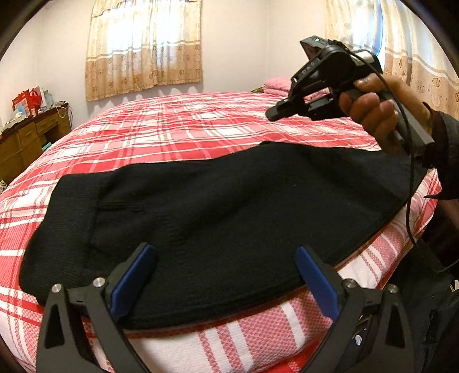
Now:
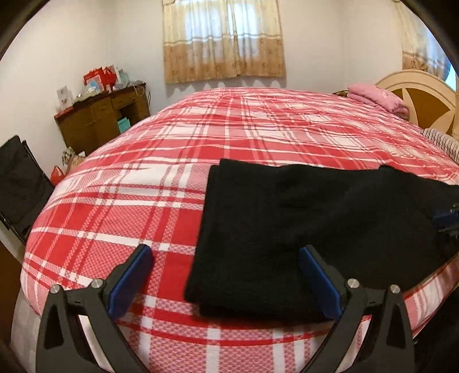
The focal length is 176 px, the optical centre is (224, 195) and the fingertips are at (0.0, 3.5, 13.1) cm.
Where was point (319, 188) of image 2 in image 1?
[146, 184]
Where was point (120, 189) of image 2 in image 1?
[12, 213]
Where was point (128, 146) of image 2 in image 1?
[29, 174]
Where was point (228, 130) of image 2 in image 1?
[108, 143]
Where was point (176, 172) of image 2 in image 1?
[46, 192]
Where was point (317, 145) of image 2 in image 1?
[191, 141]
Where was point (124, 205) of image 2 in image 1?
[14, 225]
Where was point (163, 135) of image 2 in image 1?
[54, 159]
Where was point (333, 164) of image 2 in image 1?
[197, 156]
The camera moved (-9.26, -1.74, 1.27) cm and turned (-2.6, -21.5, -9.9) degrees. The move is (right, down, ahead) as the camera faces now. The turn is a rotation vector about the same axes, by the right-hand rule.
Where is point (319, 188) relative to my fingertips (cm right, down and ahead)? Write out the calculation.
Same point in image 1: (146, 184)
Lens distortion: too large to triangulate
Depth by eye ≈ 14.1 cm
Right of the camera ≈ 8.6 cm
Down from the camera ≈ -0.7 cm
Offset = (right, down, depth) - fingertips = (8.6, -0.7, 14.1) - (0.0, 3.5, 13.1) = (8.6, -4.2, 1.0) cm
Would closing now pinch that exact spot? no
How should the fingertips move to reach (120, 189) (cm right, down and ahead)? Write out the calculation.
Same point in image 1: (12, 213)
Lens distortion: too large to triangulate
Depth by eye ≈ 15.4 cm
Right of the camera ≈ -10.4 cm
Down from the camera ≈ -0.6 cm
Offset = (right, down, depth) - fingertips = (-10.4, -0.6, 15.4) - (0.0, 3.5, 13.1) = (-10.4, -4.1, 2.3) cm
Would closing now pinch that exact spot? no
